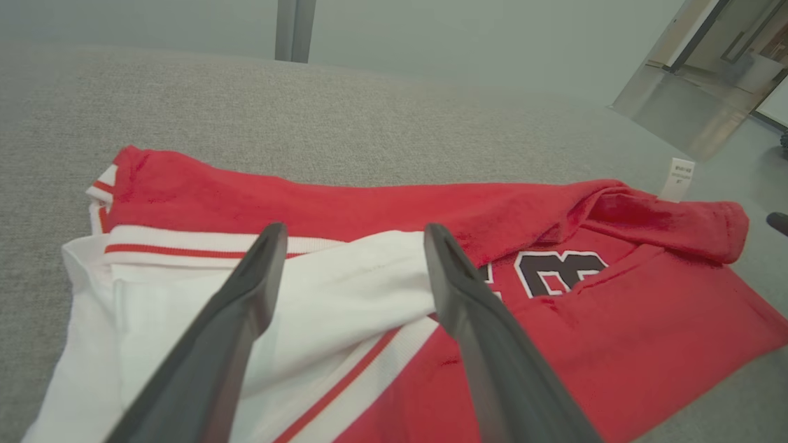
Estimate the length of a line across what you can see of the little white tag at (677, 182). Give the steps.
Real size ≈ 3.0 cm
Opposite edges: (671, 200), (685, 160)
Size in the image = √((685 − 671)² + (200 − 160)²) = 42 px
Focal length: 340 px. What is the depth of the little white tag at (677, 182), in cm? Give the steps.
Distance from the camera = focal length × real size ÷ size in the image = 340 × 3.0 ÷ 42 = 24.3 cm
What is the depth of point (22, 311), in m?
0.13
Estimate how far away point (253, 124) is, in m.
0.25
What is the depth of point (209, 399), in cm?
6.0
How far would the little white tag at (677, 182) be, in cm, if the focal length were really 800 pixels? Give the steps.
Distance from the camera = focal length × real size ÷ size in the image = 800 × 3.0 ÷ 42 = 57.1 cm
